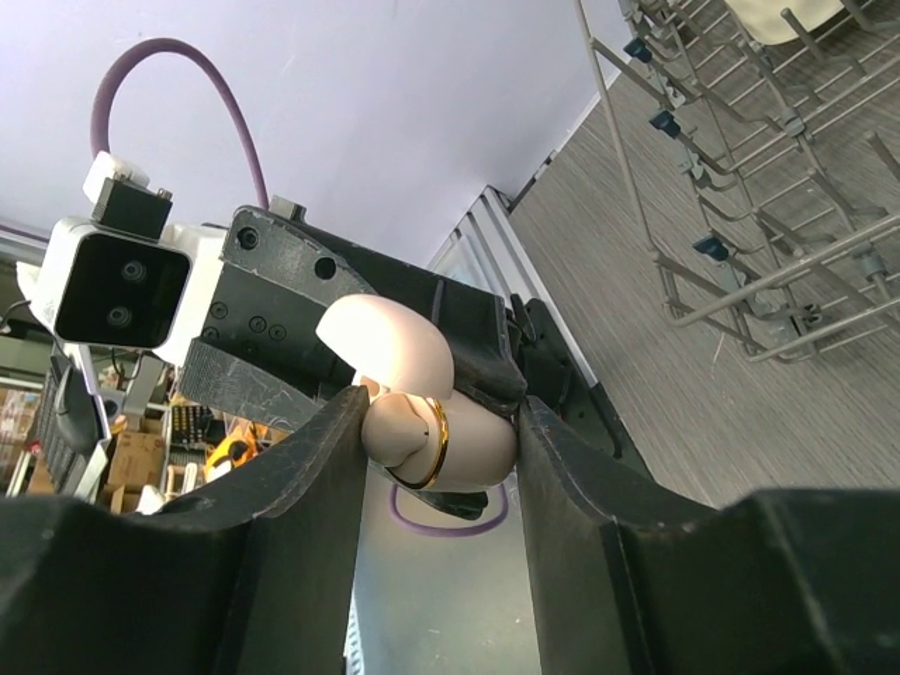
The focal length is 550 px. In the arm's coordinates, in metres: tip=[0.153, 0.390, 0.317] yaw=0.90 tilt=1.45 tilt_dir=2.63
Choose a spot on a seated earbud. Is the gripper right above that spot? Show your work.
Seated earbud: at (404, 422)
Going straight down, the gripper lands at: (860, 525)
Gap right in the picture: about 0.012 m (measured parallel to the ground, though from here the point appears left of the landing spot)
Gap up in the picture: about -0.013 m (measured parallel to the ground, though from here the point appears above the landing spot)
Picture right, in the arm's axes = (cos(yaw), sin(yaw)) = (cos(0.90), sin(0.90)) = (0.622, 0.783)
Picture up, in the arm's axes = (-sin(yaw), cos(yaw)) = (-0.783, 0.622)
Move = gap right * picture right + gap up * picture up = 0.012 * (0.622, 0.783) + (-0.013) * (-0.783, 0.622) = (0.018, 0.001) m
Target = tip + move = (0.153, 0.390) + (0.018, 0.001) = (0.171, 0.391) m
Length of the move = sqrt(0.018^2 + 0.001^2) = 0.018 m
Lined up (within 0.02 m)? 0.018 < 0.02, so yes
